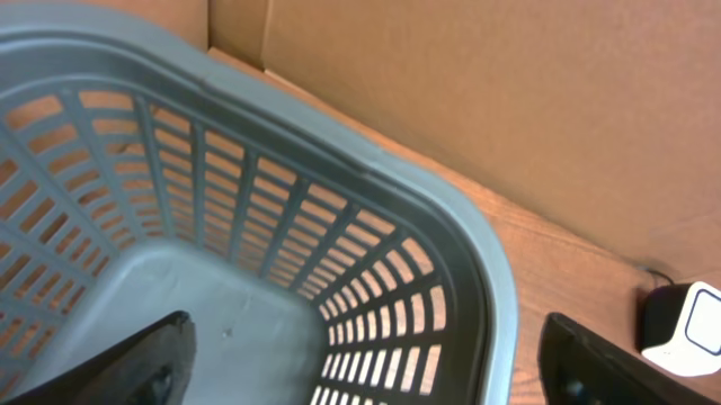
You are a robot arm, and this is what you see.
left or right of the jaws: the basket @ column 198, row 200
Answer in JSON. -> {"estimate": "left"}
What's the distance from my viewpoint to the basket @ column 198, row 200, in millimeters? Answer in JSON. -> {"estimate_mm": 291}
